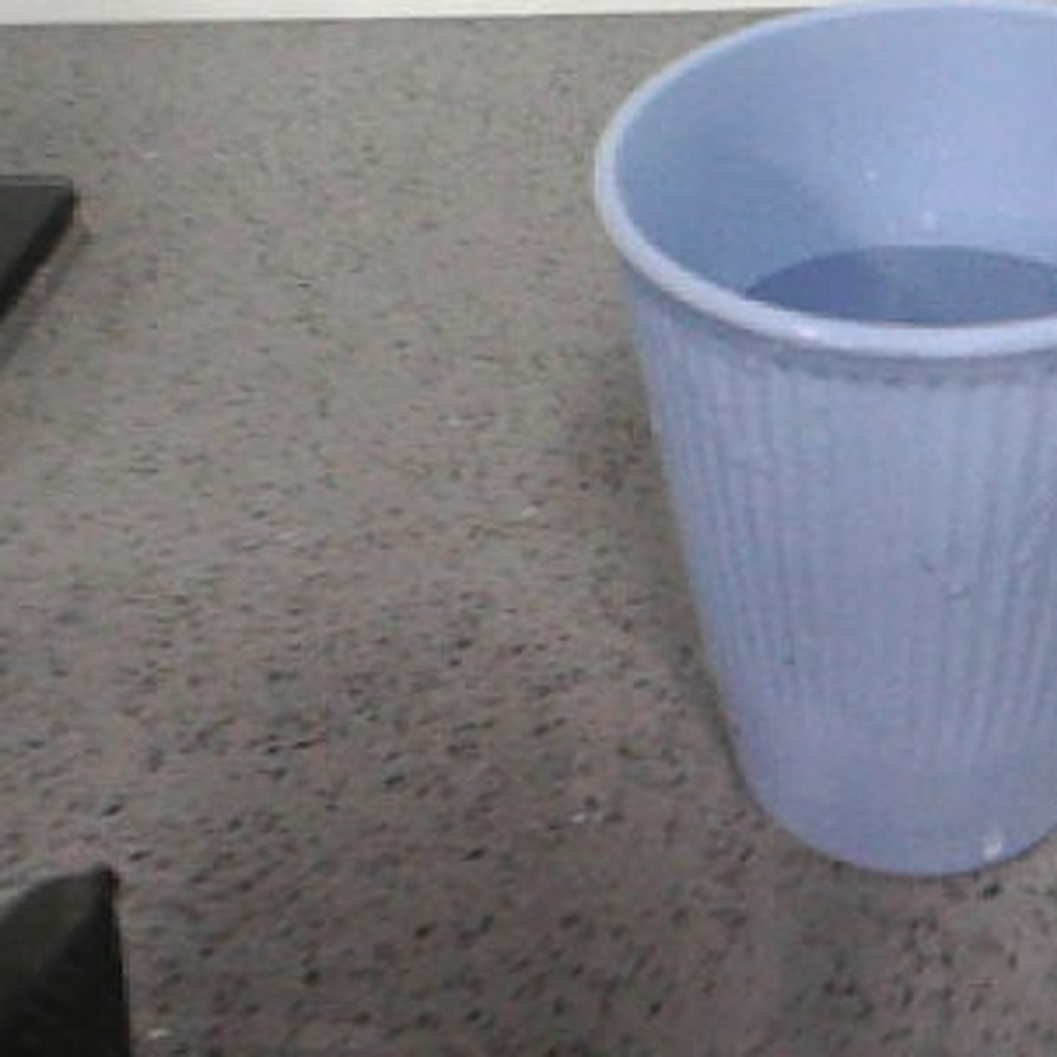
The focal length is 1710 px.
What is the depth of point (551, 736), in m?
0.282
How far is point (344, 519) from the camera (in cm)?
33.0
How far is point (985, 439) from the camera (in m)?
0.184
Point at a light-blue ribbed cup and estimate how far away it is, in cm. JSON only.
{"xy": [929, 516], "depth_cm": 19.3}
